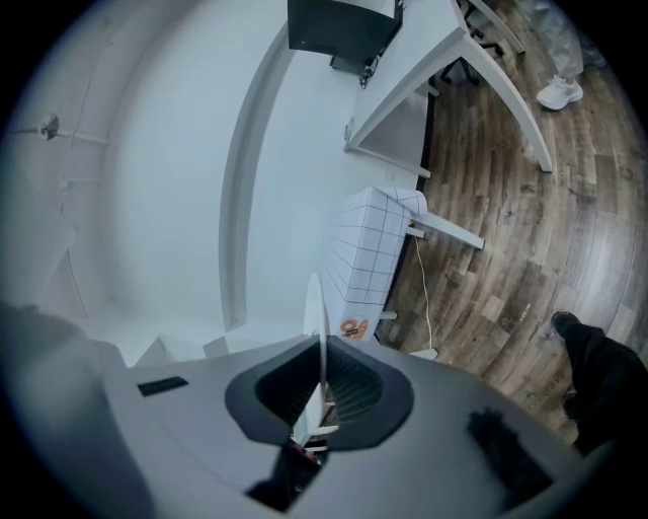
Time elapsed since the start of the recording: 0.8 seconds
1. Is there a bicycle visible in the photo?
No, there is no bicycle visible in the photo.
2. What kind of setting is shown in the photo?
An indoor room
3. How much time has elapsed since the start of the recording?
The elapsed time is 0.8 seconds.
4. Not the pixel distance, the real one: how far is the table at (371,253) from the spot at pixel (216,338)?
It comes to 51.6 inches.
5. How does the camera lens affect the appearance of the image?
Wide-angle fisheye distortion with dark corners
